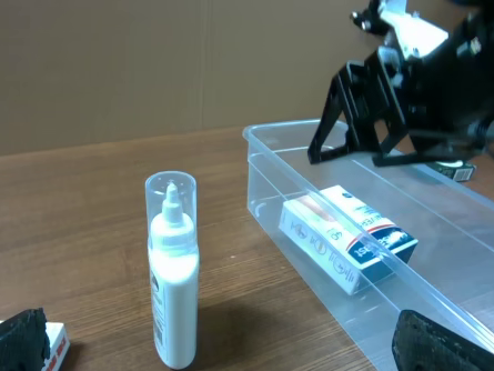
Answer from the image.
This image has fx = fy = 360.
If the small white bottle at (171,194) must end up exactly halfway across the photo, which way does it travel, right or left? -> right
Before grasping, the arm should get the container at (486,278) into the image centre. Should the camera yaw right or left? -> right
Sliding the small white bottle at (171,194) straight sideways out of the frame, which way is the longer trip, right or left? -> right
